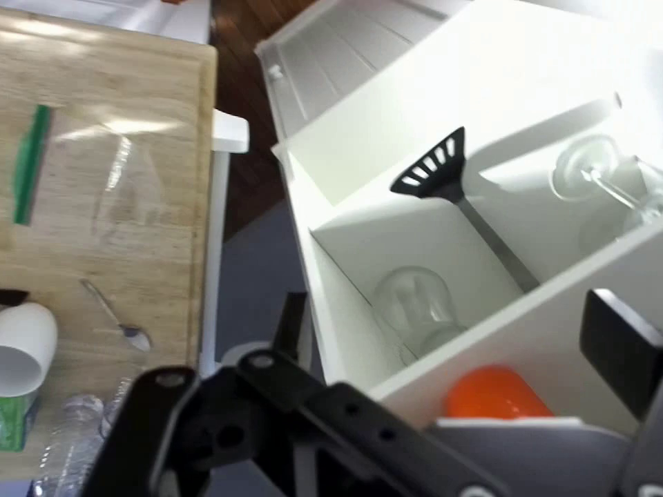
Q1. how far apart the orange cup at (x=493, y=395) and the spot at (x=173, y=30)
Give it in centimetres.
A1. About 73.1 cm

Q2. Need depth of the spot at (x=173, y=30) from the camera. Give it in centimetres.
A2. About 79.4 cm

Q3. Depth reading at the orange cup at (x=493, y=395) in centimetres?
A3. About 31.0 cm

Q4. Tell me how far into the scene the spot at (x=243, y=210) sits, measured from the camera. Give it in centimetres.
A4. About 180.9 cm

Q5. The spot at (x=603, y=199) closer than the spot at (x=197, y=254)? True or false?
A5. True

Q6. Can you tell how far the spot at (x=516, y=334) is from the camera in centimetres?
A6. About 31.6 cm

